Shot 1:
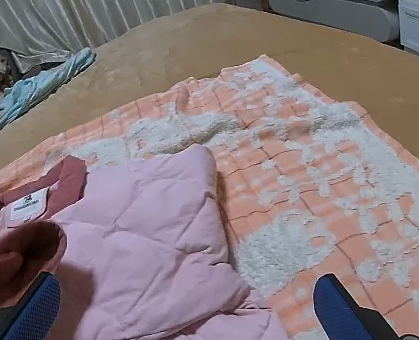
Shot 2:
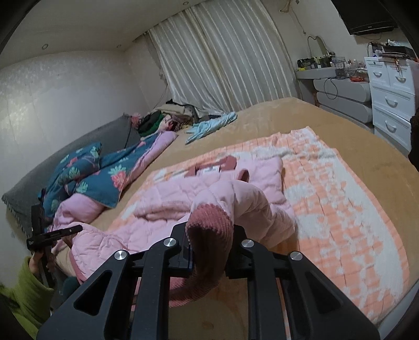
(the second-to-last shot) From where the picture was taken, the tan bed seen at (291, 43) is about 67.4cm away.
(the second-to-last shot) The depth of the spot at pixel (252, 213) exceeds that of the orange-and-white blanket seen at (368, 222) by 4.9cm.
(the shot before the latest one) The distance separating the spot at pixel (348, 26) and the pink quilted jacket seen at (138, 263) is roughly 154.9cm.
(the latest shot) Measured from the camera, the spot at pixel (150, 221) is 51.2cm away.
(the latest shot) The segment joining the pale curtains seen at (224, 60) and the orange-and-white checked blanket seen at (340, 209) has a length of 283.6cm.
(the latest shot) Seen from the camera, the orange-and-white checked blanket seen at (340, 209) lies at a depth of 26.7cm.
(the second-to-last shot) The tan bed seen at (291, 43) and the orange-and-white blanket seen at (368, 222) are 54.0cm apart.
